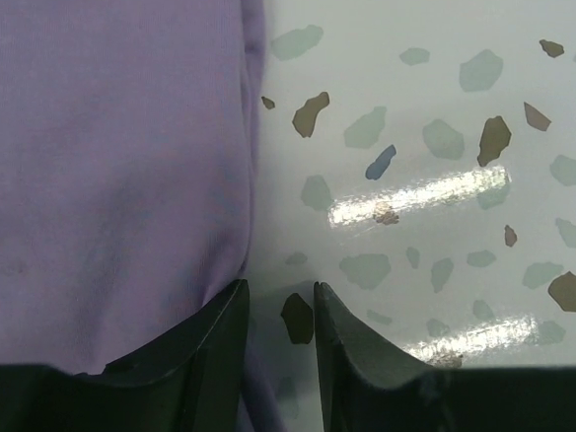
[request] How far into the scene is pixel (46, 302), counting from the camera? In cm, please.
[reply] 15.1 cm.
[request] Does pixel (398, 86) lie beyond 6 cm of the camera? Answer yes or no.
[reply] Yes.
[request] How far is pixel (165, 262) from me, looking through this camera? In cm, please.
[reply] 15.1 cm.
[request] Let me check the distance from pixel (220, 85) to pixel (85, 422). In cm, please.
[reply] 13.0 cm.
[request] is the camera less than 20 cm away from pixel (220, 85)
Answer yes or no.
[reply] Yes.
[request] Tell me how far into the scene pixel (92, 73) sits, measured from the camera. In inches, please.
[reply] 5.9 in.
